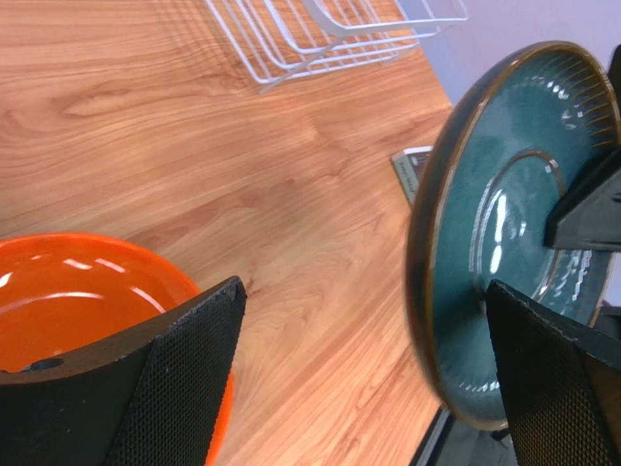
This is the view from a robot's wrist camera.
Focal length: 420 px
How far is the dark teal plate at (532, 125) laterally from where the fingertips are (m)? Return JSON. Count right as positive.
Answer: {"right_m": 0.063}
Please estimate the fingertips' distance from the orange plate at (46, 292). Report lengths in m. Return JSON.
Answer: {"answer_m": 0.166}
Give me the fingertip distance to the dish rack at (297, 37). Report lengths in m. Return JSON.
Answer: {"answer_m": 0.380}
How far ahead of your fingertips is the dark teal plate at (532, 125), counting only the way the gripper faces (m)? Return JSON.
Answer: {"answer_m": 0.053}
